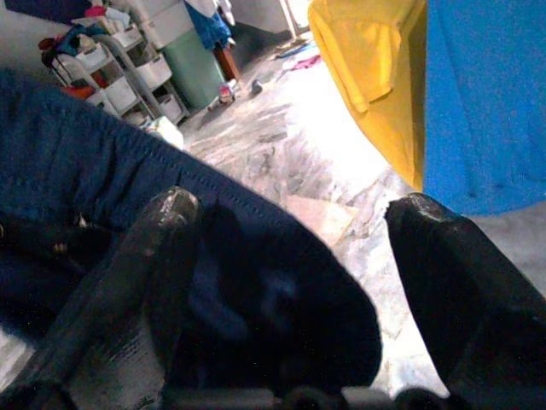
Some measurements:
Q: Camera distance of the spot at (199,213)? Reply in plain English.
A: Looking through the camera, the spot at (199,213) is about 9.3cm away.
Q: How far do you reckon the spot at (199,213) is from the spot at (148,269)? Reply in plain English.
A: Measured point to point, the spot at (199,213) and the spot at (148,269) are 3.1cm apart.
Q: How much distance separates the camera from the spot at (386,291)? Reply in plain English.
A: In camera coordinates, the spot at (386,291) has a depth of 93.1cm.
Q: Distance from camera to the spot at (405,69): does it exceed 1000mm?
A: no
